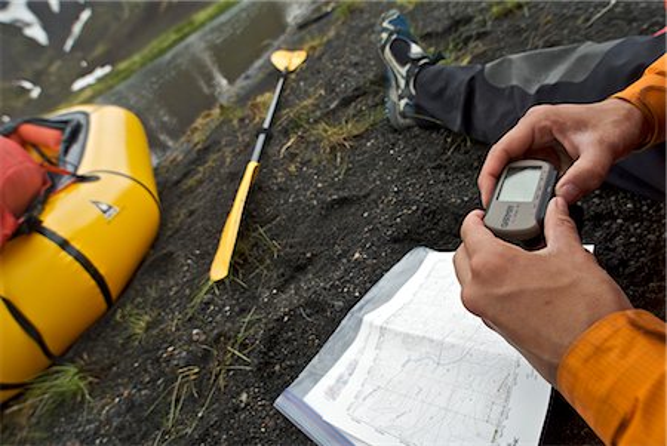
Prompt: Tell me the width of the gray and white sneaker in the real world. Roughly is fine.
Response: Looks like 11 cm.

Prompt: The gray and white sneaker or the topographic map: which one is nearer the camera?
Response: It's the topographic map.

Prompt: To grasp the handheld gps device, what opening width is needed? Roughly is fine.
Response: It measures about 7 cm.

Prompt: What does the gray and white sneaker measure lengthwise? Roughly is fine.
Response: I'd put the gray and white sneaker at 24 cm.

